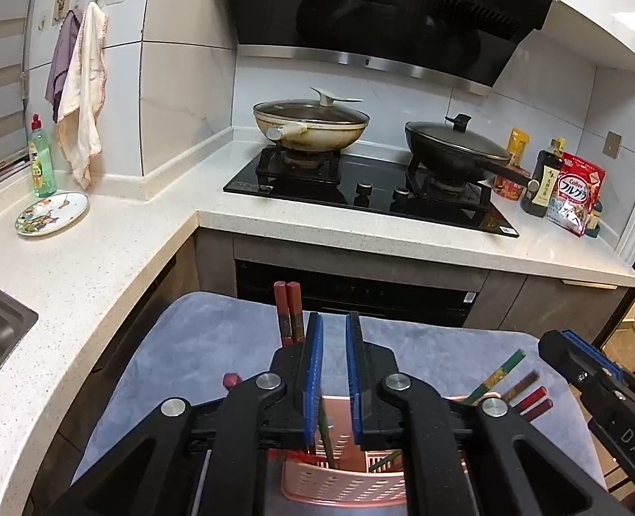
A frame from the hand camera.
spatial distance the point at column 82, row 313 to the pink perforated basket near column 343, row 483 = 39 cm
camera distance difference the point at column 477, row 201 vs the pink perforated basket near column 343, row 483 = 62 cm
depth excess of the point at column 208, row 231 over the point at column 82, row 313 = 32 cm
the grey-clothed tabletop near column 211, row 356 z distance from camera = 41 cm
